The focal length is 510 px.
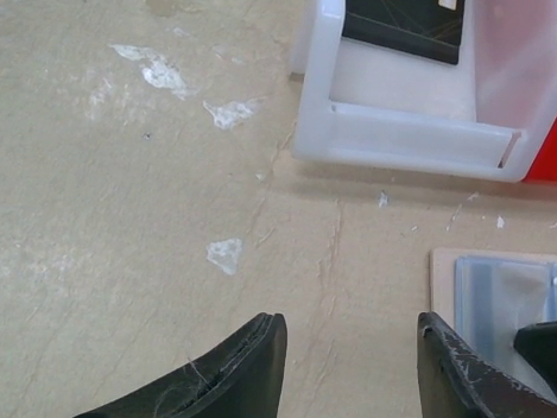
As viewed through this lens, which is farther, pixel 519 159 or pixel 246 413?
pixel 519 159

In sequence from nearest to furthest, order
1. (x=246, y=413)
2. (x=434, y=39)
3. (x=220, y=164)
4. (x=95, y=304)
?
(x=246, y=413) < (x=95, y=304) < (x=220, y=164) < (x=434, y=39)

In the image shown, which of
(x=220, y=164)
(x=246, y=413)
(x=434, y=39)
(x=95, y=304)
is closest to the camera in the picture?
(x=246, y=413)

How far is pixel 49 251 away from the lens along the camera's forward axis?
0.238 m

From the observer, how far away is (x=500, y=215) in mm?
273

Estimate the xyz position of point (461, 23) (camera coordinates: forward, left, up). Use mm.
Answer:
(287, -106, 108)

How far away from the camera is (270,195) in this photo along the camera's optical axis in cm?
25.6

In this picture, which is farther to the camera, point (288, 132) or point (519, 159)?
point (288, 132)

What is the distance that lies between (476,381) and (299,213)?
0.576 ft

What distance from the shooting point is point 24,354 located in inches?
9.00

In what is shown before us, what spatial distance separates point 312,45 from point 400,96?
91 millimetres

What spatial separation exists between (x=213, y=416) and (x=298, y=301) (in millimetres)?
165

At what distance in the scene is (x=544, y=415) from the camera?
0.221ft

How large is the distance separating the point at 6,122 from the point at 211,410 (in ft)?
0.674

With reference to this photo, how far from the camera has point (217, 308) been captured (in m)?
0.242

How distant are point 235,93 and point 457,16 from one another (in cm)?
13.7

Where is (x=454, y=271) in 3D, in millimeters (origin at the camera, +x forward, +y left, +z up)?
(262, -94, -33)

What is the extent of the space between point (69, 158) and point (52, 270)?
0.163 feet

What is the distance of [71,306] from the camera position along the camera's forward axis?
0.235 metres

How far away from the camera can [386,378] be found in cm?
24.6

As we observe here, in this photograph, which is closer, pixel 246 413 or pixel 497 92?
pixel 246 413

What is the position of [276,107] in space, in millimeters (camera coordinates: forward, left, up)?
(266, 0, 51)

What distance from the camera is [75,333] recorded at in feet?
0.763
